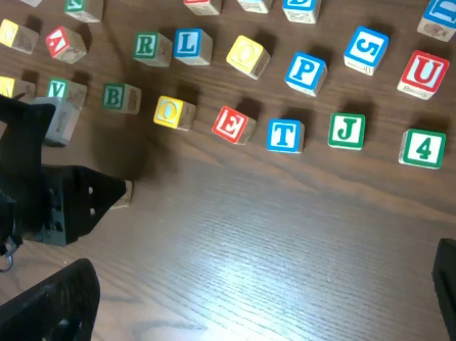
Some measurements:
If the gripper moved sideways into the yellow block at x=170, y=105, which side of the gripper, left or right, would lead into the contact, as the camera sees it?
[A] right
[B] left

B

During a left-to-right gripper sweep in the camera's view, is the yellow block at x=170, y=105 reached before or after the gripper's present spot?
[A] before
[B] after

A

